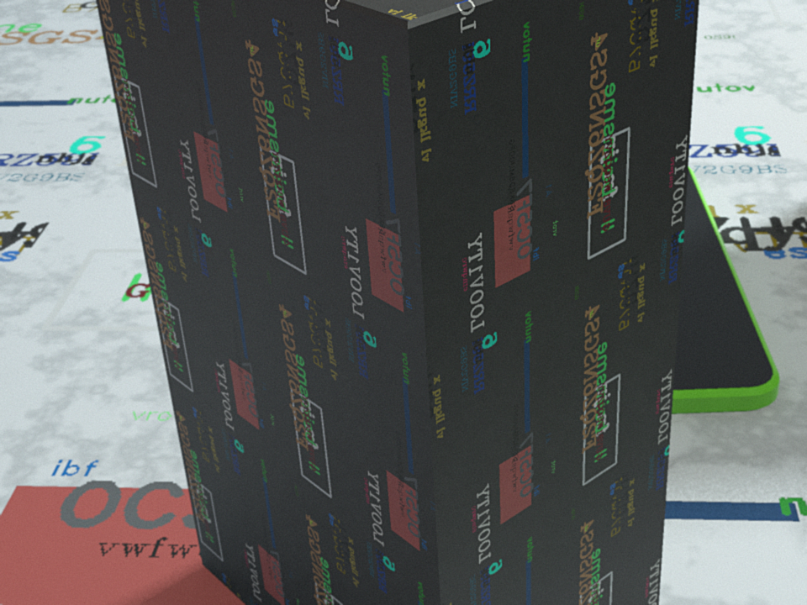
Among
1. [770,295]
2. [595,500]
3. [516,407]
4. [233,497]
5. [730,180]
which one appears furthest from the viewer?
[730,180]

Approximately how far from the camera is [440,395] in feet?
0.67

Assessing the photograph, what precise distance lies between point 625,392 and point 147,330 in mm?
217

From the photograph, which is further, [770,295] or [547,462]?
[770,295]

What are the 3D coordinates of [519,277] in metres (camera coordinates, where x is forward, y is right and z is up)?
(0.205, 0.019, 0.004)

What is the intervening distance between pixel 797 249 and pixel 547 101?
10.56 inches

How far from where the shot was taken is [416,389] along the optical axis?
204 mm

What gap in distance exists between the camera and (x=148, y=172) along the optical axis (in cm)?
25.1

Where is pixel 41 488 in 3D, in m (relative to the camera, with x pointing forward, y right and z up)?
(0.347, -0.100, -0.052)

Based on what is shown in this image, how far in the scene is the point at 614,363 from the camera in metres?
0.23

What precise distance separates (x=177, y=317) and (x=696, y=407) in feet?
0.53

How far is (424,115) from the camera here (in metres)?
0.18

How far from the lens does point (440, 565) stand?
22.1 cm

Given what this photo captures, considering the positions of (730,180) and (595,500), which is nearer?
(595,500)

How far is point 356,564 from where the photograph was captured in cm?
24.6

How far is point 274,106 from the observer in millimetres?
204

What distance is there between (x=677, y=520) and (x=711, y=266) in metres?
0.12

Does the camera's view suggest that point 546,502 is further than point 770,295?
No

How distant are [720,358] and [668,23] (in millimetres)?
179

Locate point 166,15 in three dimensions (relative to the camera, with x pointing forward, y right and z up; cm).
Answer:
(22.1, -4.2, 5.1)

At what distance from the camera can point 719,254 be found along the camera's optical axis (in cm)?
42.0

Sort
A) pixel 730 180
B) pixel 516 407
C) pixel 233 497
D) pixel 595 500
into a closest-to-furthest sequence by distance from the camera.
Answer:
1. pixel 516 407
2. pixel 595 500
3. pixel 233 497
4. pixel 730 180

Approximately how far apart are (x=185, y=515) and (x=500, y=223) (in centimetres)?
17.0
